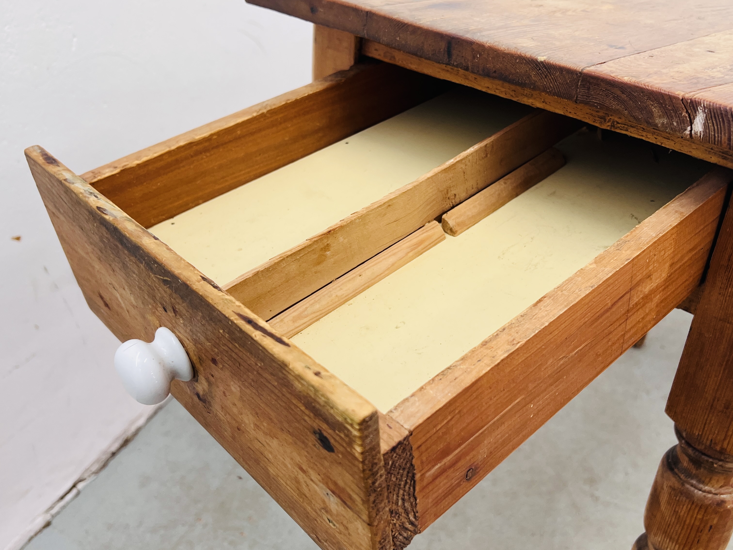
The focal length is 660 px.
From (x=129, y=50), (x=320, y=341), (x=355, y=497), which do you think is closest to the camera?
(x=355, y=497)

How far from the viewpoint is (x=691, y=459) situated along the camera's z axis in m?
0.63

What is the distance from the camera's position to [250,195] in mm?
690

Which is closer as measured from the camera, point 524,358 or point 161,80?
point 524,358

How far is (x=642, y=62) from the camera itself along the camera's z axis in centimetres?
53

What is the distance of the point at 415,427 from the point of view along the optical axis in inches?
13.8

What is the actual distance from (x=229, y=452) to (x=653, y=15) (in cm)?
59

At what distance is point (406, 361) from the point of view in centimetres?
50

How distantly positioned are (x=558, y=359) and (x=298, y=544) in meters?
0.82

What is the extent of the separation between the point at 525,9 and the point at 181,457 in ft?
3.25

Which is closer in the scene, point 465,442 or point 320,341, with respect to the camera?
point 465,442

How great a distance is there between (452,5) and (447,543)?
833mm

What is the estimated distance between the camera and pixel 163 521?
115 cm

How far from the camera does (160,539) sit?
112cm

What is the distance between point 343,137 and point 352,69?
79 millimetres

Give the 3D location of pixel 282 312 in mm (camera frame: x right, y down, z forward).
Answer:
(-66, 30, 537)

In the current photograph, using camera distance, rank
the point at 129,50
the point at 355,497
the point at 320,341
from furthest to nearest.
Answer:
the point at 129,50, the point at 320,341, the point at 355,497

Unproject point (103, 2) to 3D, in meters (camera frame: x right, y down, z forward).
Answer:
(-0.39, -0.41, 1.03)

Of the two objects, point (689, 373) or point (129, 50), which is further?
point (129, 50)

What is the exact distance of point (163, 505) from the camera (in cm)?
118

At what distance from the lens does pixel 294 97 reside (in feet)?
2.32

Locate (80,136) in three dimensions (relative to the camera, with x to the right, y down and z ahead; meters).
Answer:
(-0.44, -0.21, 1.06)

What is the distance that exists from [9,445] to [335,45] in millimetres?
794
